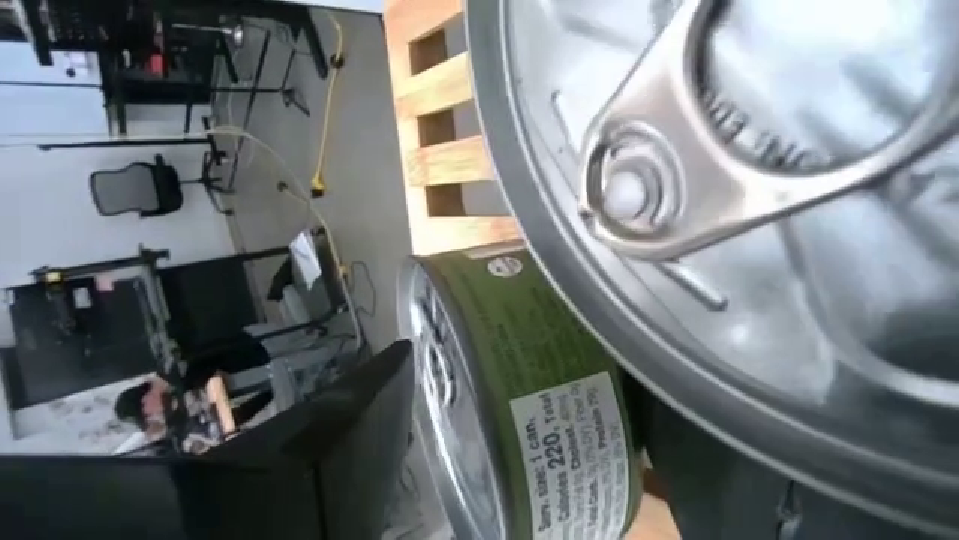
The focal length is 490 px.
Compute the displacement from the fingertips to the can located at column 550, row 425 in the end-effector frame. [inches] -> right 0.1, then down 0.3, then back 0.6
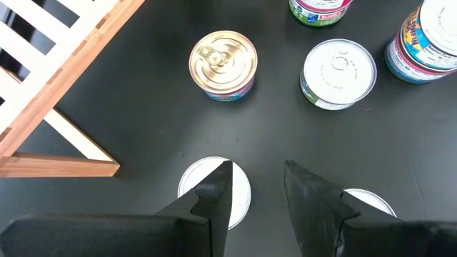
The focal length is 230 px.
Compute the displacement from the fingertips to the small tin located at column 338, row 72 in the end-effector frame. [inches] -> right 4.8, then up 1.0, then forward 7.6
